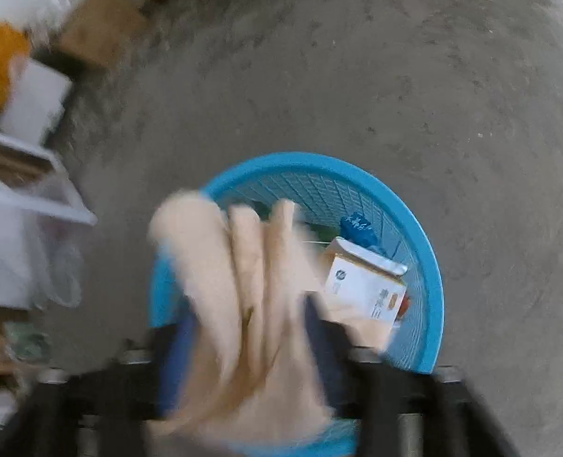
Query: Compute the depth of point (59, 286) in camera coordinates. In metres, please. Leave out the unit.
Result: 0.676
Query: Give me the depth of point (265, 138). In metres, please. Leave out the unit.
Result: 0.466
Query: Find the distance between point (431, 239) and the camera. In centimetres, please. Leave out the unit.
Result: 33.1
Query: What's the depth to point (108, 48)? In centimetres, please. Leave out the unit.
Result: 77.5
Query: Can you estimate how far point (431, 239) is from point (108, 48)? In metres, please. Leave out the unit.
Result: 1.177
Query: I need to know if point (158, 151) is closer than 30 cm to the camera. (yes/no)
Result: no
